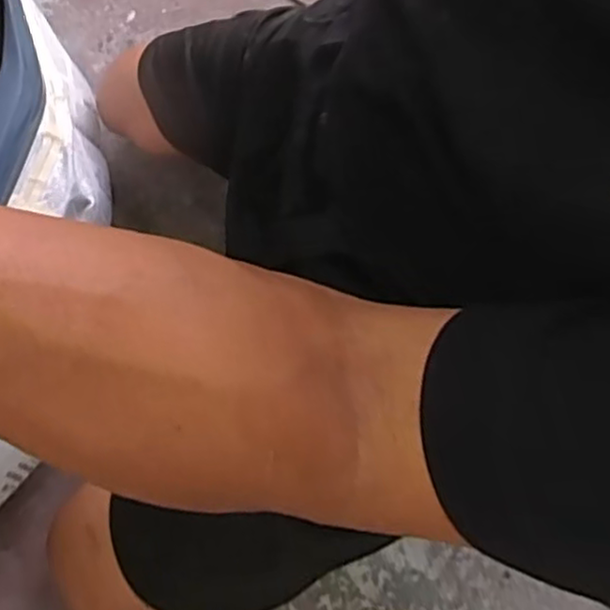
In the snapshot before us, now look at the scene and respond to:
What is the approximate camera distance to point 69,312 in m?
0.182

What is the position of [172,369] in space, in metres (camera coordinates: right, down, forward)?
(-0.039, 0.016, 0.191)

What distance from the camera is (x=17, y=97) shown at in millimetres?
563

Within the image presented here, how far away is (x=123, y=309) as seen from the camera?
0.623ft

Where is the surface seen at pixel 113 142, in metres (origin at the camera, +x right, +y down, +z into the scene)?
(-0.246, -0.209, 0.805)

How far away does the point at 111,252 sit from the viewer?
0.665 feet

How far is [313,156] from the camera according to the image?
1.636 feet

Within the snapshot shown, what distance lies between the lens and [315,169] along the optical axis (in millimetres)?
493

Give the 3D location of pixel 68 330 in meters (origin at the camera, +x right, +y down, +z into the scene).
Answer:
(-0.066, 0.006, 0.181)

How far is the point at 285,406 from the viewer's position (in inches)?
8.10

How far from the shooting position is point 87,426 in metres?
0.187

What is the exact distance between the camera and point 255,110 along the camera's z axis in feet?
1.994
